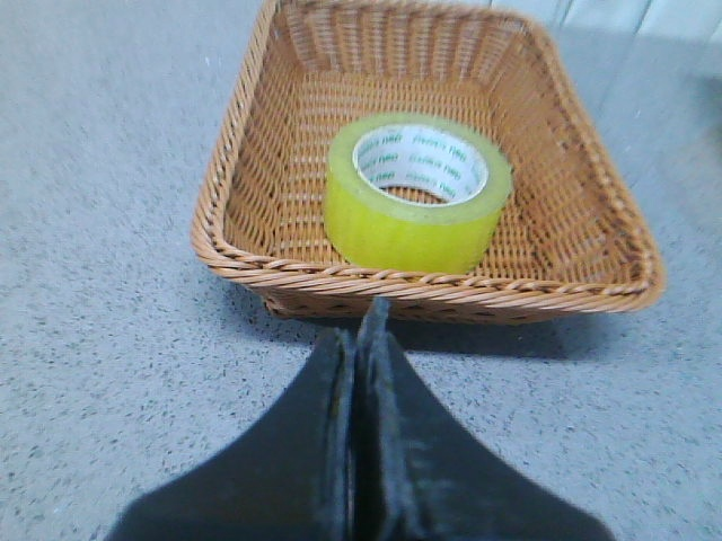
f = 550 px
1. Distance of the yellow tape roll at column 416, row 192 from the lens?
39.3 centimetres
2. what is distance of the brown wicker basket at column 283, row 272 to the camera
25.5 centimetres
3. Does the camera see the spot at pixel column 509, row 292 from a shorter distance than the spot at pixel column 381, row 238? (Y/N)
Y
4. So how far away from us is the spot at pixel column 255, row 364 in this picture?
29.6 centimetres
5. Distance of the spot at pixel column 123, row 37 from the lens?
54.6 centimetres
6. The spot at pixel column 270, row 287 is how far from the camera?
25.7 centimetres
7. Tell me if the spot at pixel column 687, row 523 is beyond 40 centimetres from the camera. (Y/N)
N
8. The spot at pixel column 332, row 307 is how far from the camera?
30.1 centimetres
